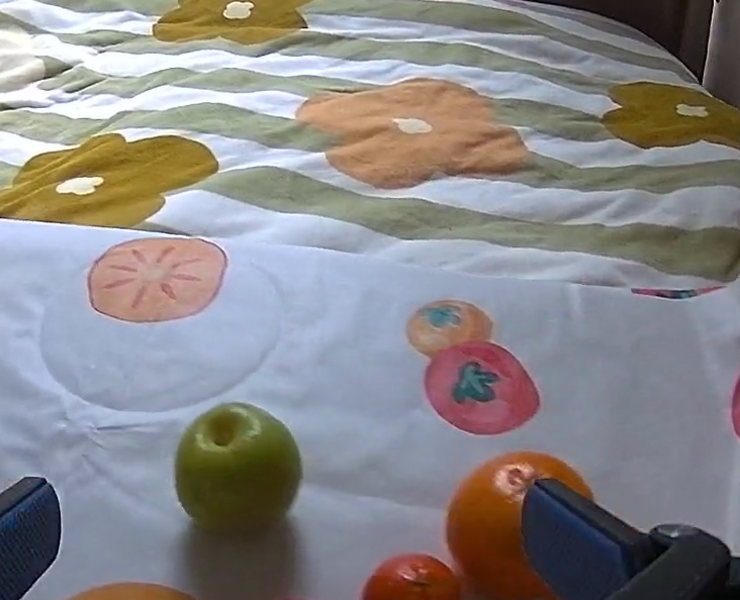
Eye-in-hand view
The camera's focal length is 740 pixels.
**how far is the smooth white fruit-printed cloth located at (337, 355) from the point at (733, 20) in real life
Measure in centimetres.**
126.9 cm

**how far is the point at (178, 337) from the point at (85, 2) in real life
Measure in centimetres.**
110.1 cm

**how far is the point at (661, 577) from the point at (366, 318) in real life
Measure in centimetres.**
33.4 cm

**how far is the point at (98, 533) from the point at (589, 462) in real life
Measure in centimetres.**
22.8 cm

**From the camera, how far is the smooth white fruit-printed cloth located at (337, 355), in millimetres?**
391 mm

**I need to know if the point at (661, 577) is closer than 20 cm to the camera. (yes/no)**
yes

